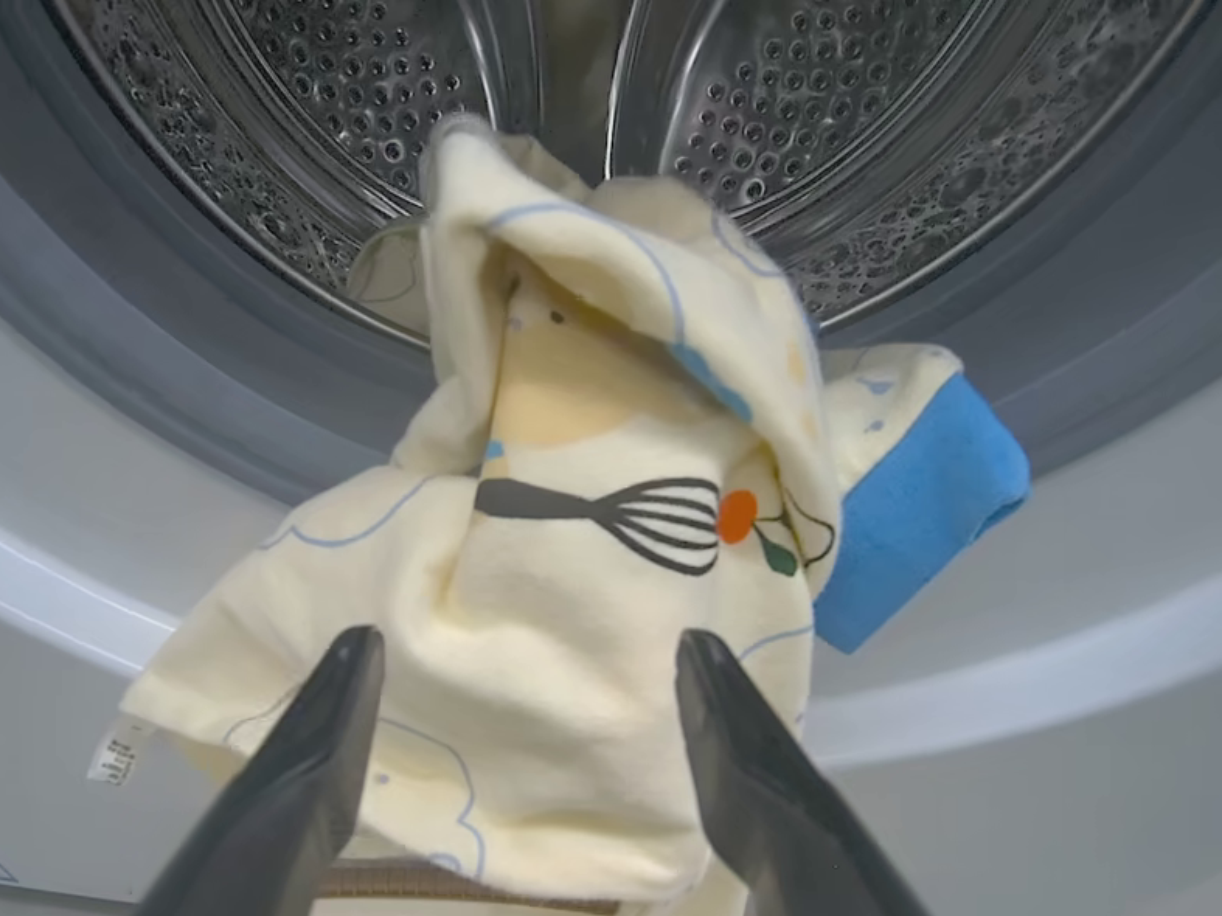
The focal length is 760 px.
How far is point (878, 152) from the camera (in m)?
0.449
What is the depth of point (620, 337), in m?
0.142
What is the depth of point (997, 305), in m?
0.194
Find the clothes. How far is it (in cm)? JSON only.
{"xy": [562, 669], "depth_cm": 14.7}
